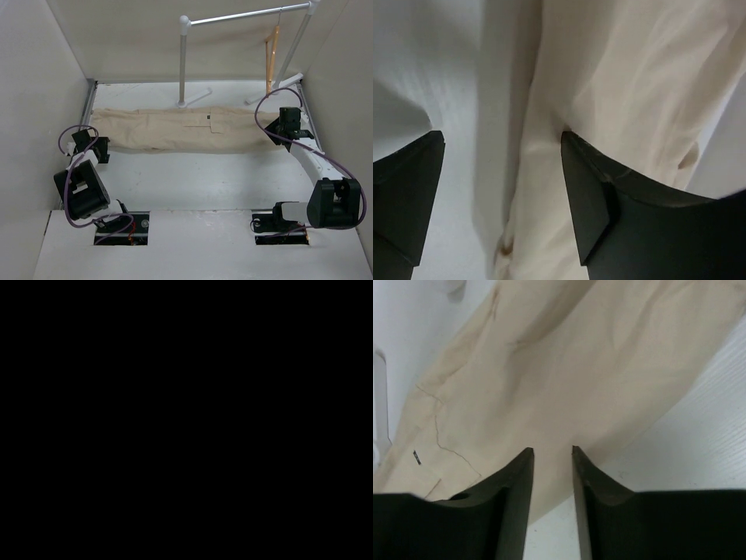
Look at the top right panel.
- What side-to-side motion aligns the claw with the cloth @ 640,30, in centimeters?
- 7.4 centimeters to the right, roughly.
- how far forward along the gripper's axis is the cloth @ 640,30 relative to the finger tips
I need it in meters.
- 0.056 meters from the fingertips.
